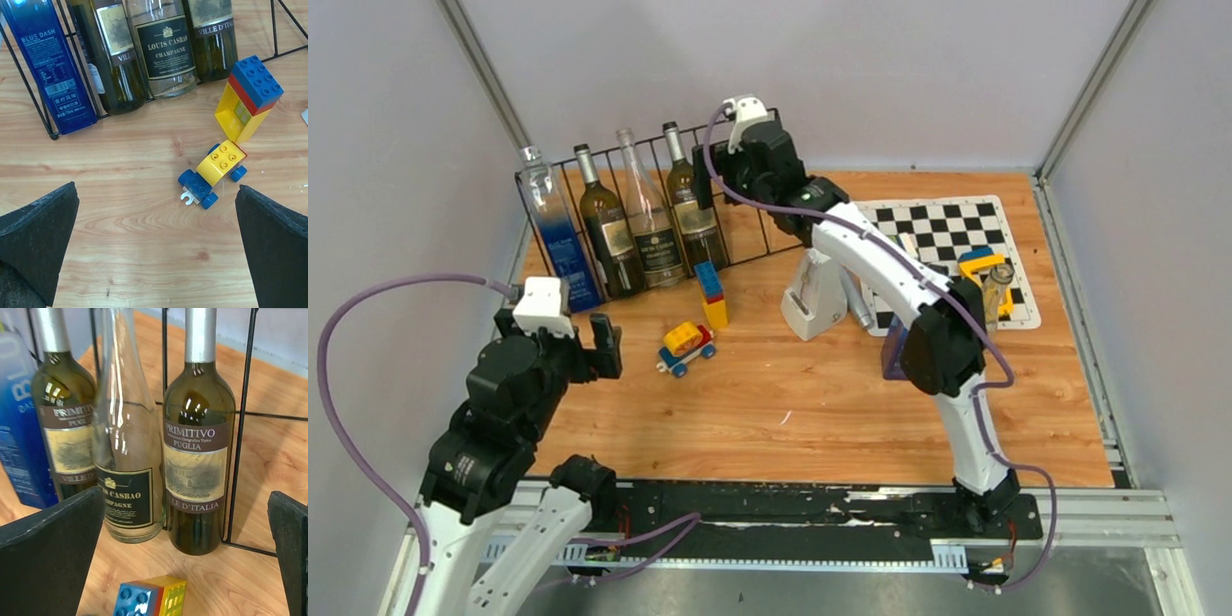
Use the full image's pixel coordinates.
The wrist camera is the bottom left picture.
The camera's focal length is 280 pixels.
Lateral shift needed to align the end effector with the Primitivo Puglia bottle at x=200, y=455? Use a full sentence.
Seen from the wrist camera, the Primitivo Puglia bottle at x=200, y=455 is offset from the fingertips by 10mm right.
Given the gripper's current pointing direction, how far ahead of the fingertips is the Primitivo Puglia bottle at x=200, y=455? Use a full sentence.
Counting only the direction the gripper points, the Primitivo Puglia bottle at x=200, y=455 is ahead of the jaw tips by 91mm.
